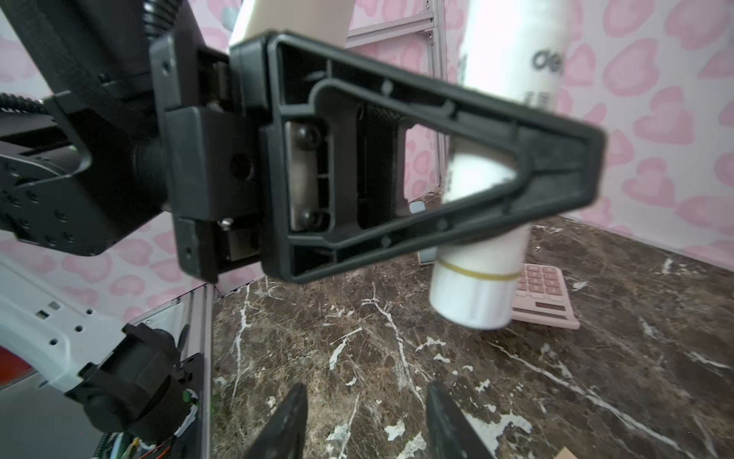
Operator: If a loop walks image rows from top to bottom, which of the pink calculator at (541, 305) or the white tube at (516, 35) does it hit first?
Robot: the white tube
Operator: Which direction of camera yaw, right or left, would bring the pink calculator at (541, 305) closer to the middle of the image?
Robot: right
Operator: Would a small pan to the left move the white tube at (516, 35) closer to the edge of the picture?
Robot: yes
